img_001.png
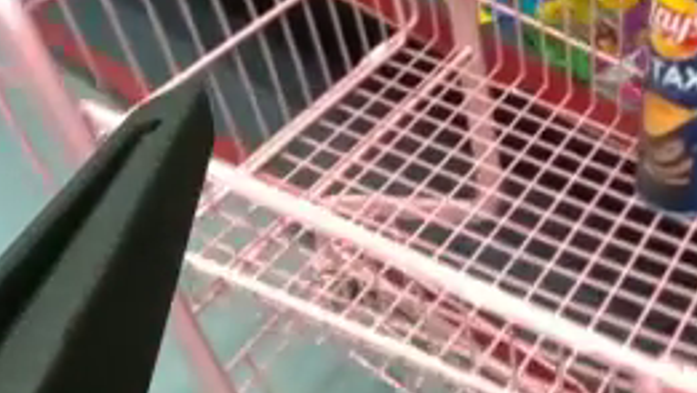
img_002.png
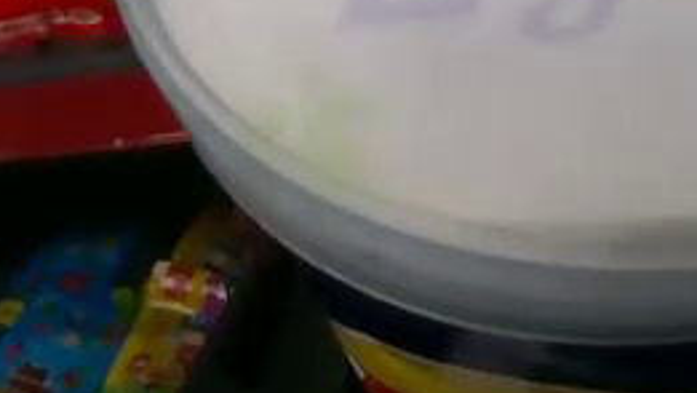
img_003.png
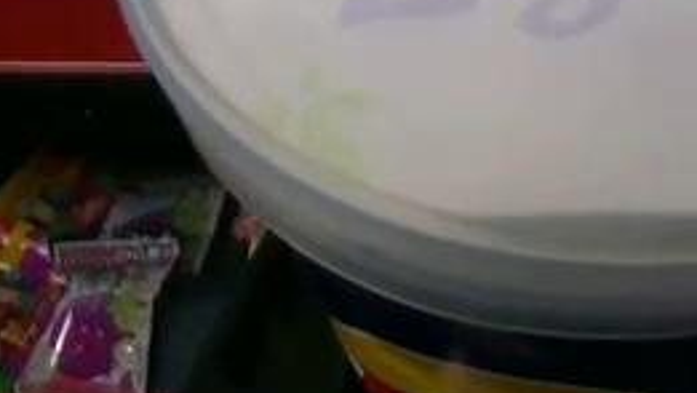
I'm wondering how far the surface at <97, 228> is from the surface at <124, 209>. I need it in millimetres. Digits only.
29
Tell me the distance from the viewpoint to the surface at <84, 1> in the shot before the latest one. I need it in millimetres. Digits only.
482
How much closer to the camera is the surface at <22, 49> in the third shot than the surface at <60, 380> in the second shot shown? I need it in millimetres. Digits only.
442
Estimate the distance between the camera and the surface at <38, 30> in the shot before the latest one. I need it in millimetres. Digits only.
498
